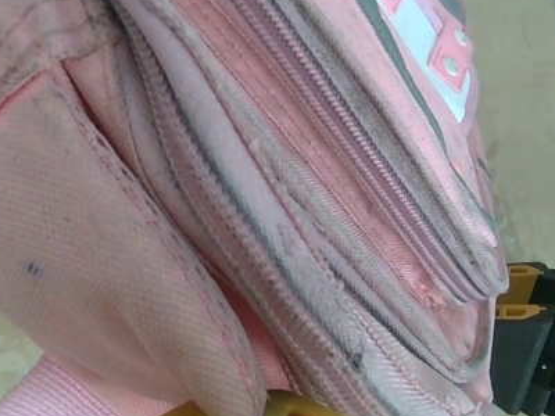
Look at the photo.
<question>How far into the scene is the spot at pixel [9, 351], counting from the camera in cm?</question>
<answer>26.6</answer>
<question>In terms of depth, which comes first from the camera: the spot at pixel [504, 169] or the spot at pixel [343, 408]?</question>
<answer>spot at pixel [343, 408]</answer>
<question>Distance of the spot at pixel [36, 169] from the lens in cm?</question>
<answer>7.5</answer>
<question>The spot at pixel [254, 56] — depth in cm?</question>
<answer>8.9</answer>
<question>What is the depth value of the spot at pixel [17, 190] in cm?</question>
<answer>7.5</answer>
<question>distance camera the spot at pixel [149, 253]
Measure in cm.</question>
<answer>7.5</answer>
